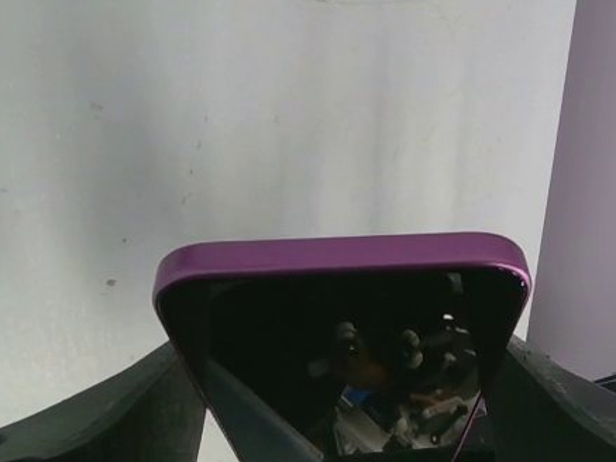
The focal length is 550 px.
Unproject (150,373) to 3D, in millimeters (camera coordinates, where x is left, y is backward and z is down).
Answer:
(31, -110, 28)

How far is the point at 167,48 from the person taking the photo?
0.280m

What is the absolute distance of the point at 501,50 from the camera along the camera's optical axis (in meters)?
0.485

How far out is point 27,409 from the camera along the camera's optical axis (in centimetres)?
26.9

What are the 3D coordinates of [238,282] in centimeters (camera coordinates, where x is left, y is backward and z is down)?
(1.2, -10.1, 0.9)

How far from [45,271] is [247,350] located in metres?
0.179

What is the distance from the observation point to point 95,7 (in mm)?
254

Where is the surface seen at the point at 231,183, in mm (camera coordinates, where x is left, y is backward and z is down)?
(43, -322, -27)

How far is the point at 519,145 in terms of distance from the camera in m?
0.547

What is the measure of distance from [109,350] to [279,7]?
209 mm

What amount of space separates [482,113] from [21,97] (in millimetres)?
373

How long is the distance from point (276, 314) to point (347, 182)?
11.18 inches

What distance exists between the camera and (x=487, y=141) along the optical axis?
50.2 centimetres

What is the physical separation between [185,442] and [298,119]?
0.821 feet

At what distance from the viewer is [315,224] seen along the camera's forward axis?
37.4cm

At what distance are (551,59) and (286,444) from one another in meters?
0.526

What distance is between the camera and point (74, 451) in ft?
0.253

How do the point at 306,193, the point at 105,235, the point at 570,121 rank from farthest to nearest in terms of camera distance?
the point at 570,121, the point at 306,193, the point at 105,235

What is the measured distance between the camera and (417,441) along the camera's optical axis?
0.162 m

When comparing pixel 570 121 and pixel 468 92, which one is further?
pixel 570 121

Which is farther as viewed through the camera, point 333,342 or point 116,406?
point 333,342

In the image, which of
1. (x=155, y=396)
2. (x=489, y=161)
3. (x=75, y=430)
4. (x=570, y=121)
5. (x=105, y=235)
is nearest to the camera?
(x=75, y=430)

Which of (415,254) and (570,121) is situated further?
(570,121)
